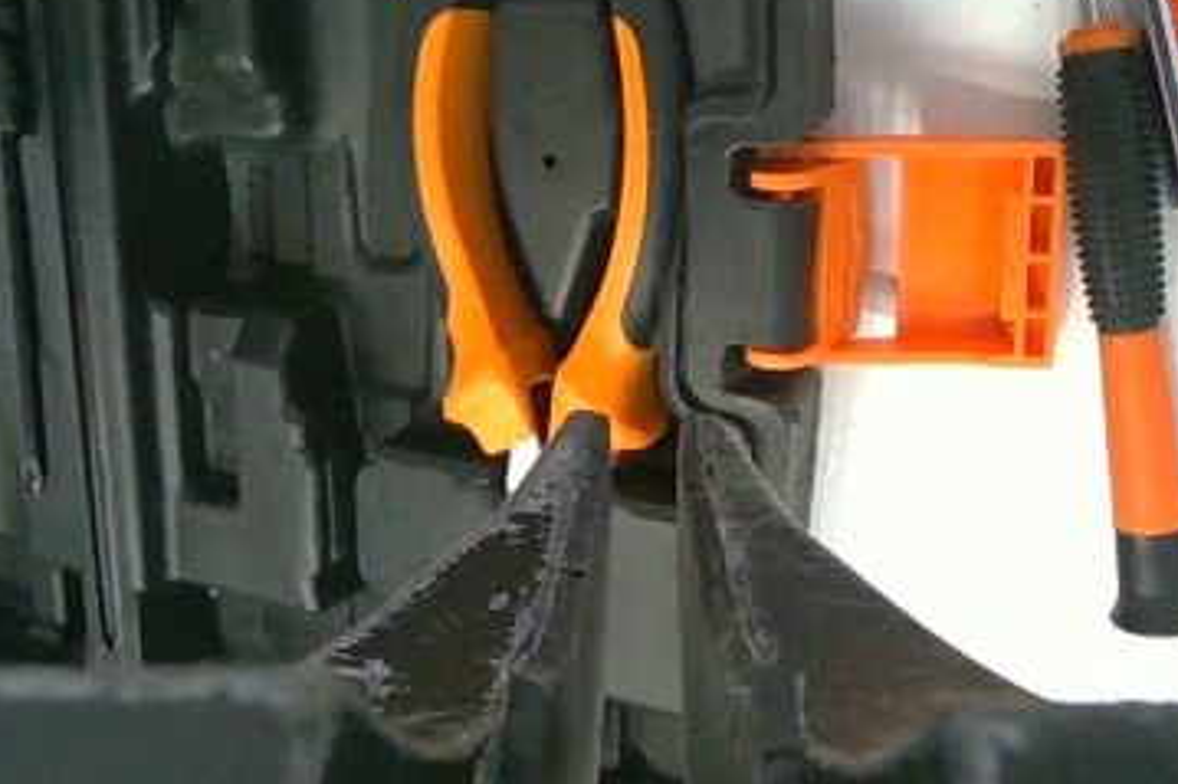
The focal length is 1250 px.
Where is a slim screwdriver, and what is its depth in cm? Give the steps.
Position in the image: (1110, 86)
Endpoints: (1070, 171), (1158, 162)
Span in the image = sqrt((1158 - 1070)^2 + (171 - 162)^2) = 88 px
Actual span: about 1.3 cm
Depth = focal length * actual span / span in the image = 1250 * 1.3 / 88 = 18.5 cm
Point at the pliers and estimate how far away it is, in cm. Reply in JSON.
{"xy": [503, 355], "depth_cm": 22.4}
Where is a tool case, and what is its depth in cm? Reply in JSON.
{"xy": [96, 398], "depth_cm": 26.2}
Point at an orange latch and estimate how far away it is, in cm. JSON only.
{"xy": [979, 277], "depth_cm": 20.9}
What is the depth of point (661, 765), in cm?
24.5
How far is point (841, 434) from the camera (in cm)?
22.3
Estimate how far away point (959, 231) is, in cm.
20.9
